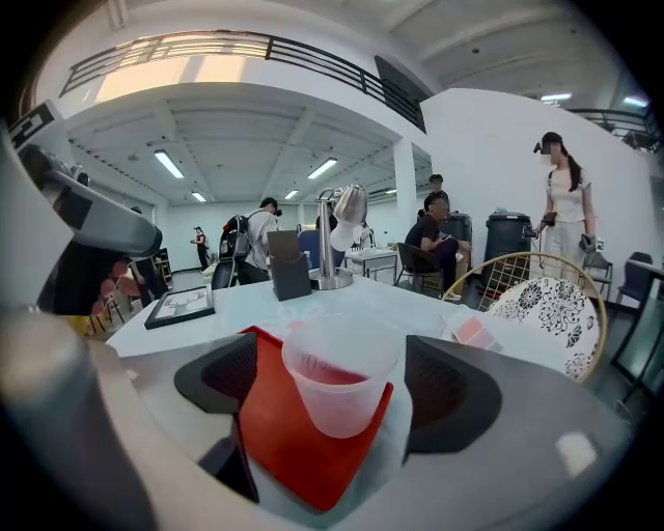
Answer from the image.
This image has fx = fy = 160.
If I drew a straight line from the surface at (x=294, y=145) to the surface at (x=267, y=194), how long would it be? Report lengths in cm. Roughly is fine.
roughly 302 centimeters
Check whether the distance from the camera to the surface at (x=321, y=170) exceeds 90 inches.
yes
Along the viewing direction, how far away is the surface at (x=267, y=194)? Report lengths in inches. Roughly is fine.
roughly 194 inches
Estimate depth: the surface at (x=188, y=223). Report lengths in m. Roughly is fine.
roughly 4.37 meters
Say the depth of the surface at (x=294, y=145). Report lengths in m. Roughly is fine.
roughly 2.32 meters
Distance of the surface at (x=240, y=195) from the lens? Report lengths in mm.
roughly 4854 millimeters
